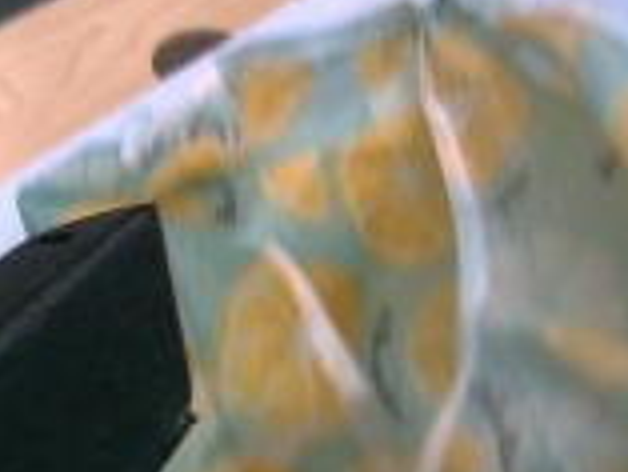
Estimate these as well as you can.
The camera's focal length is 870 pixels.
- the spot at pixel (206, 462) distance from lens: 22 cm.
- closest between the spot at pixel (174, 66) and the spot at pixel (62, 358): The spot at pixel (62, 358).
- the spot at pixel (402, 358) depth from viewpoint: 23 cm.
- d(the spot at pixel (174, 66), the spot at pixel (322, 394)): 28 cm.
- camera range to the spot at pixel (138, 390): 9 cm.
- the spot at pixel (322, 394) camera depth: 23 cm.
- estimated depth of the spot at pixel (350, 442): 23 cm.
